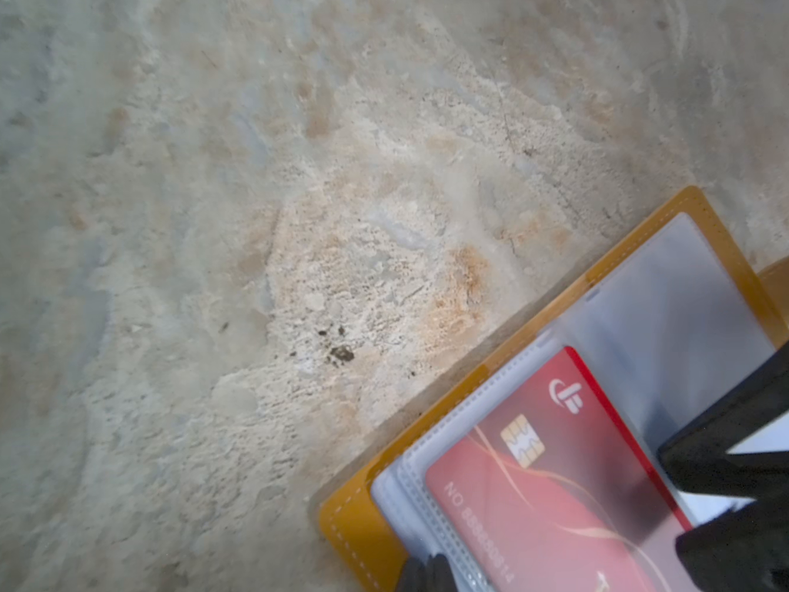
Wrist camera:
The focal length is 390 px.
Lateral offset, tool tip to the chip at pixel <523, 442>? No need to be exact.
right 0.03 metres

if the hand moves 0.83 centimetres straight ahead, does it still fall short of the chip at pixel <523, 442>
yes

